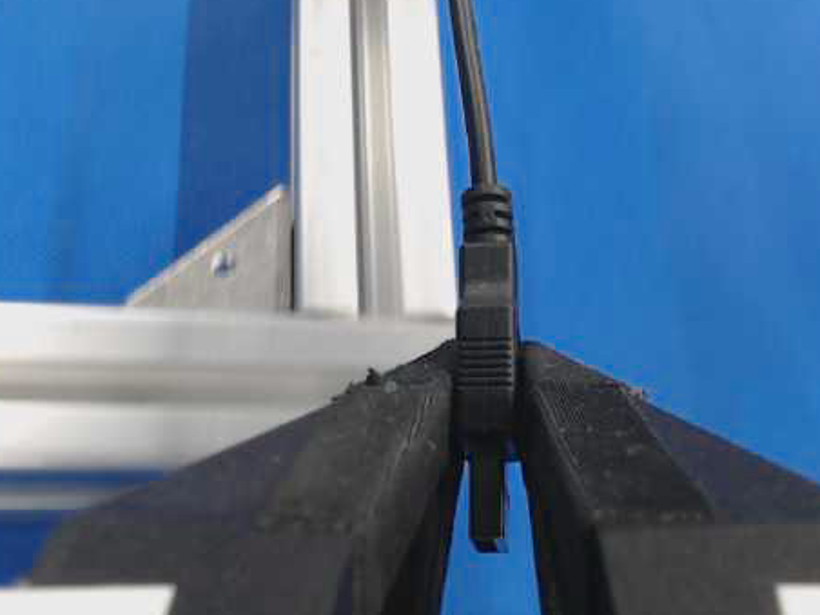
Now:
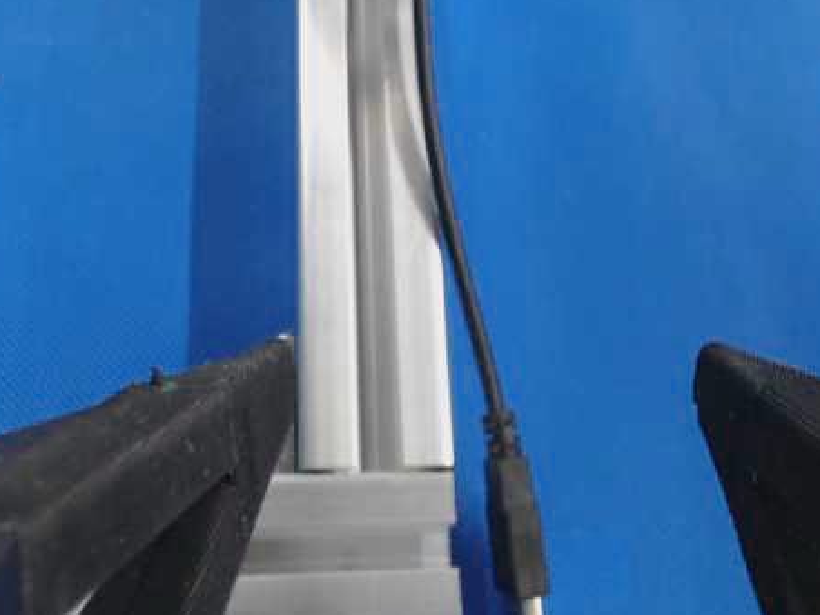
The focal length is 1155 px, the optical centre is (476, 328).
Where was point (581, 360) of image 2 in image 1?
[578, 248]
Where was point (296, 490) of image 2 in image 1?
[296, 333]
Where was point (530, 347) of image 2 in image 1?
[527, 234]
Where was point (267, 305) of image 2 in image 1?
[259, 183]
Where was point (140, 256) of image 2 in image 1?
[129, 131]
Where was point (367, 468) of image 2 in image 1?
[366, 319]
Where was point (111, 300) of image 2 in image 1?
[98, 170]
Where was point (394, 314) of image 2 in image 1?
[394, 172]
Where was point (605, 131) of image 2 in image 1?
[597, 39]
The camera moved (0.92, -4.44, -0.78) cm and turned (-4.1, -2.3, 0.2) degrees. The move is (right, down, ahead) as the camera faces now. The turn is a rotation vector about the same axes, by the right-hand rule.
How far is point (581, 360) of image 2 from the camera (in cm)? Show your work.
In image 1: (578, 248)
Lens distortion: small
Corrected for the turn = (578, 248) rotated by (4.1, 2.3, -0.2) degrees = (625, 163)
Disparity in y = 163 - 360 = -197 px
Pixels from centre = 163 - 328 = -165 px
Depth = (focal length * move down - pixels from centre * move ahead) / disparity = (1155 * (-4.44) - (-165) * (-0.78)) / (-197) = (-5128.2 - 128.7) / (-197) = -5256.9 / (-197) = 26.7 cm
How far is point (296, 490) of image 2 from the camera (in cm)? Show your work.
In image 1: (296, 333)
Lens distortion: small
Corrected for the turn = (296, 333) rotated by (4.1, 2.3, -0.2) degrees = (343, 251)
Disparity in y = 251 - 490 = -239 px
Pixels from centre = 251 - 328 = -77 px
Depth = (focal length * move down - pixels from centre * move ahead) / disparity = (1155 * (-4.44) - (-77) * (-0.78)) / (-239) = (-5128.2 - 60.06) / (-239) = -5188.26 / (-239) = 21.7 cm
